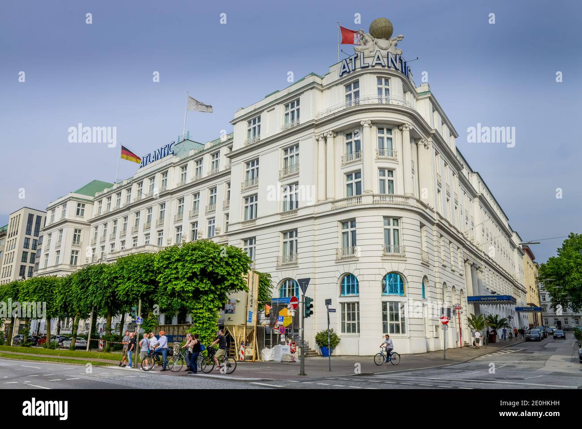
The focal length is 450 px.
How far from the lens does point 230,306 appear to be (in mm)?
31297

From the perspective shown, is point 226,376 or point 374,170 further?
point 374,170

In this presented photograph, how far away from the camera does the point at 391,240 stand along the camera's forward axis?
36.1 m

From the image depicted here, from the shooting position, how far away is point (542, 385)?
1472 cm

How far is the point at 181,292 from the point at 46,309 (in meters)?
28.0

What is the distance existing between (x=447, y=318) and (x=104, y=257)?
57.1 metres

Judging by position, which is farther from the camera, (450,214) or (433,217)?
(450,214)

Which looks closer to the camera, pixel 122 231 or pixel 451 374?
pixel 451 374

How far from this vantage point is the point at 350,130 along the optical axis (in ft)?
131

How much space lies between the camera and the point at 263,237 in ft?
141

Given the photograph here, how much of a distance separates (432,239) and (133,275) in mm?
26469

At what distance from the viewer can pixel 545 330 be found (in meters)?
76.8

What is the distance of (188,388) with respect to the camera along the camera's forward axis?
13.5m

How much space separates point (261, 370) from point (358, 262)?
583 inches

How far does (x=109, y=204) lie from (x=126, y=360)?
5564 cm

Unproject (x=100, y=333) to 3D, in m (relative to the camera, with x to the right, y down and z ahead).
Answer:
(-24.84, 15.43, 58.09)

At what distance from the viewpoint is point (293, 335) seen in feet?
110

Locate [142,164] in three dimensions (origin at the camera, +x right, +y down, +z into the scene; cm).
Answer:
(-2335, -787, 7006)

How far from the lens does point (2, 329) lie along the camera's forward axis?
76.1 meters

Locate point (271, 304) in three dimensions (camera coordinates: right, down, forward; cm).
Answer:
(-163, 734, 3662)

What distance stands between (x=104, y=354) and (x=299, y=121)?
85.9ft
